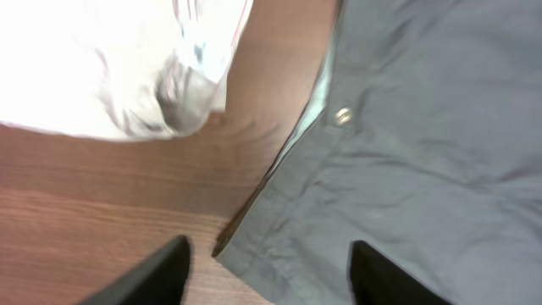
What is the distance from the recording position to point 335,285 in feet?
1.161

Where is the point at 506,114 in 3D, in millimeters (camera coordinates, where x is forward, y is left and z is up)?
(332, -286, 47)

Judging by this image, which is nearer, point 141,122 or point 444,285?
point 141,122

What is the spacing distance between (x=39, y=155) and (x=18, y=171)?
1.30 inches

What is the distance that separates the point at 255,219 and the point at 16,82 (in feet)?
0.910

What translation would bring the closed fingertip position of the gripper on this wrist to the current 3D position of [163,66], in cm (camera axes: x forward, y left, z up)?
(17.0, 10.5, 11.8)

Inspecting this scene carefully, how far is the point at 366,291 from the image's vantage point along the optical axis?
0.268 feet

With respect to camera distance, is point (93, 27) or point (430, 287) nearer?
point (93, 27)

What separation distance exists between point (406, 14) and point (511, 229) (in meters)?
0.302

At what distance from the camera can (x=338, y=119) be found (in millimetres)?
328

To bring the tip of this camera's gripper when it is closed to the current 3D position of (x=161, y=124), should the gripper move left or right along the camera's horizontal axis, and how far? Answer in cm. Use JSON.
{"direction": "left", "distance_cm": 10.3}

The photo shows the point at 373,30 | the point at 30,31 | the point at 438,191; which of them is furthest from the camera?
the point at 438,191

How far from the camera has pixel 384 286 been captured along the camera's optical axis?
6.8 cm

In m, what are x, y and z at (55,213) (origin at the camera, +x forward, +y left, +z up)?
(0.333, 0.265, -0.073)

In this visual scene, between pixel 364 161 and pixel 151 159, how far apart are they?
0.844 feet

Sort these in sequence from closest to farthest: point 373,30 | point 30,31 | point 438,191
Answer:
point 30,31 < point 373,30 < point 438,191

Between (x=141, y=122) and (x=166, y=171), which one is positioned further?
(x=166, y=171)

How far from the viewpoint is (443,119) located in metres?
0.330

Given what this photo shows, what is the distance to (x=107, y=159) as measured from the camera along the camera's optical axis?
1.071ft

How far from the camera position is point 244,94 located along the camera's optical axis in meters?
0.321

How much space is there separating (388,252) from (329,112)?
7.67 inches

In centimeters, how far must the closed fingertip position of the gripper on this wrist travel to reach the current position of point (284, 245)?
26.3

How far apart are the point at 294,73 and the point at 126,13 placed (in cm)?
18.1

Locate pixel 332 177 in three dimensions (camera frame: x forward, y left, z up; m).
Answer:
(0.336, -0.074, -0.029)

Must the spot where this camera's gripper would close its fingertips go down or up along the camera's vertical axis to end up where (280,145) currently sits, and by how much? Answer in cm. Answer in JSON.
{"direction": "up", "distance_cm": 4.4}

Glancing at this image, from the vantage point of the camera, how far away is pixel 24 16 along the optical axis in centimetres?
24.8

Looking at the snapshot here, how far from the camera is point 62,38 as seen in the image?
256mm
